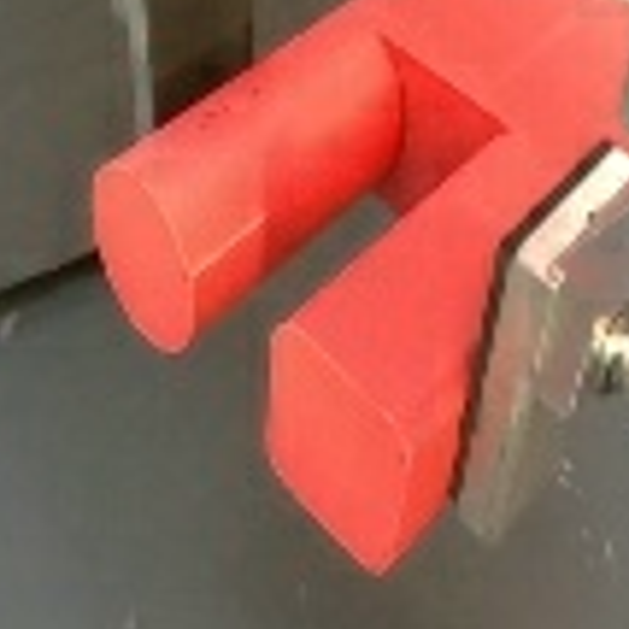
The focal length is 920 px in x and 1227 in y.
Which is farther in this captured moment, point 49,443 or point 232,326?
point 232,326

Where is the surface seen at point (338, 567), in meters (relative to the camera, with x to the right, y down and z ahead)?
(0.006, 0.049, 0.235)

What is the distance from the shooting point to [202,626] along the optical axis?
224 millimetres

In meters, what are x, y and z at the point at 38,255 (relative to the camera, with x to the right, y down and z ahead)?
(-0.081, -0.013, 0.270)

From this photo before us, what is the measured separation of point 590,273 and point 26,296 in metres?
0.20

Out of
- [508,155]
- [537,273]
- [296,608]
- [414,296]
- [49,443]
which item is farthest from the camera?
[49,443]

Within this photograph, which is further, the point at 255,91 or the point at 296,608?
the point at 296,608

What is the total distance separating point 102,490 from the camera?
0.797 feet

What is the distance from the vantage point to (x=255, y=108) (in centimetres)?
16.0

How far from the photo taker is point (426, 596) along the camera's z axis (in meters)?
0.23

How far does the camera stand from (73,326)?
272 millimetres

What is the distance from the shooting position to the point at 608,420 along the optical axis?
10.50 inches

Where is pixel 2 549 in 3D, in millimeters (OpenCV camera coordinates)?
(-81, 45, 231)

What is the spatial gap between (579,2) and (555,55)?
0.01 m

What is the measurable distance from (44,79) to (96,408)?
72 mm

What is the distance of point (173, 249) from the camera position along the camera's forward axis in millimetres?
147

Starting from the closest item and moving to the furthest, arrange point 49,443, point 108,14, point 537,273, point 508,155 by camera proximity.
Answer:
point 537,273
point 508,155
point 49,443
point 108,14

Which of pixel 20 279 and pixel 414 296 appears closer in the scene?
pixel 414 296

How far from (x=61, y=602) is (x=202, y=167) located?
0.11 m

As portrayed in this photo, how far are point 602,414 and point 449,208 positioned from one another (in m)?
0.14

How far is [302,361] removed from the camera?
132 millimetres

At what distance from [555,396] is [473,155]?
0.153 feet

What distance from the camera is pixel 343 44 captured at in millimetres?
173
